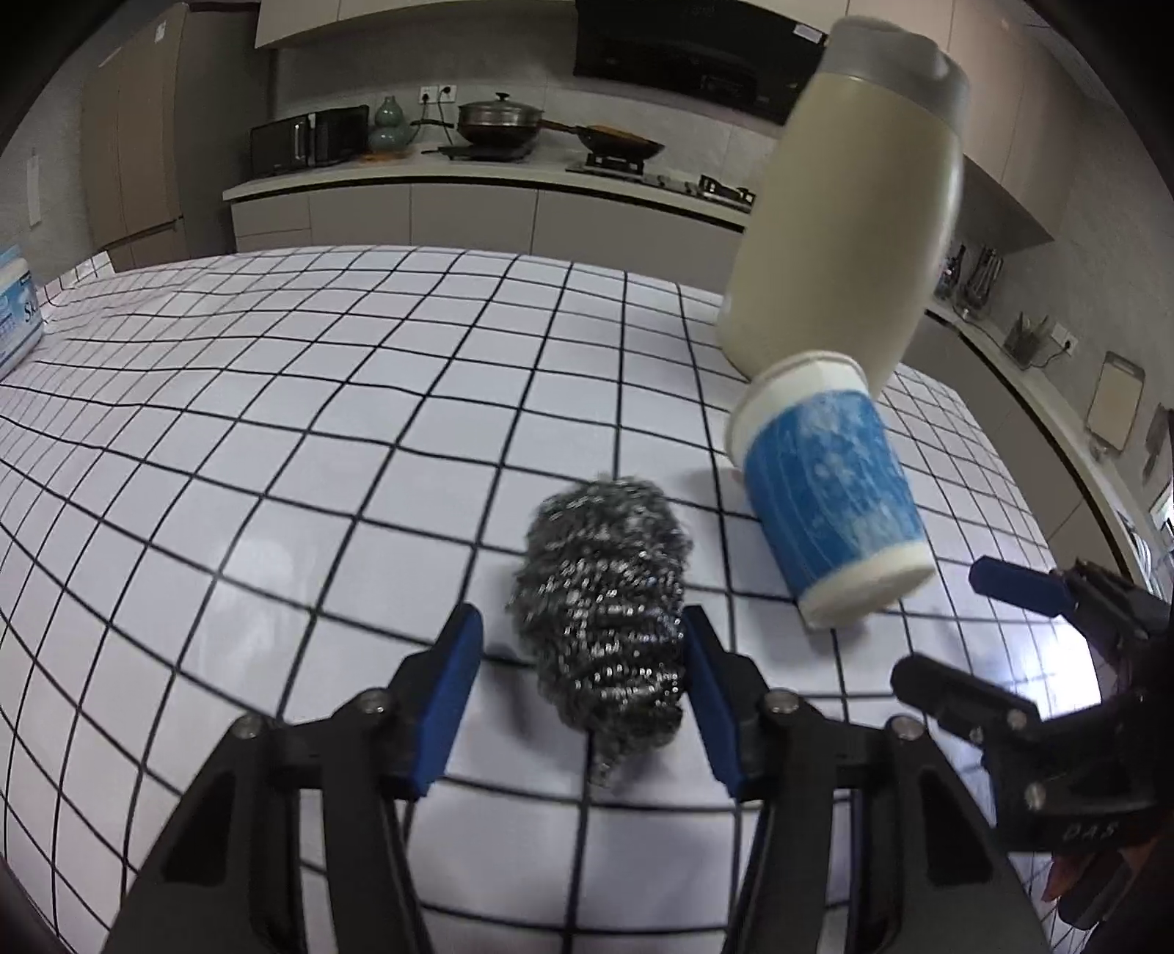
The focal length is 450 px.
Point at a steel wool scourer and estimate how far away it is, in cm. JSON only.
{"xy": [606, 606], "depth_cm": 10.4}
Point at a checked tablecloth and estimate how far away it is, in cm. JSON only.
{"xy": [257, 441], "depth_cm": 16.8}
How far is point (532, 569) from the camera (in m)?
0.115
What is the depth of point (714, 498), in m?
0.185
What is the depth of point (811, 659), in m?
0.139
